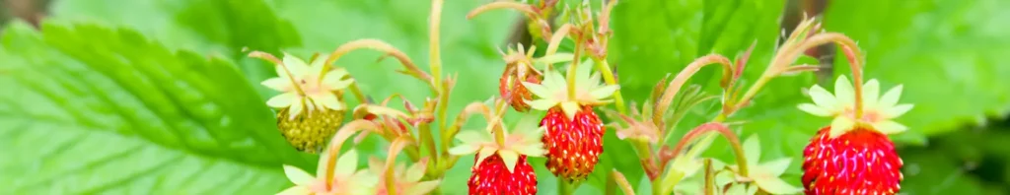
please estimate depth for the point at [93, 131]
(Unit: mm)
368
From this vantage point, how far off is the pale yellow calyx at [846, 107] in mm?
286
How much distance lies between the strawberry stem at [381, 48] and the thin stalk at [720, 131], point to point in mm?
65
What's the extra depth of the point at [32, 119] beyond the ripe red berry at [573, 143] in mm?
86
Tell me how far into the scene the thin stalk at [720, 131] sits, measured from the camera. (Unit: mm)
276
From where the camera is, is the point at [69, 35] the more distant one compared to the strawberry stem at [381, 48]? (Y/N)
Y.
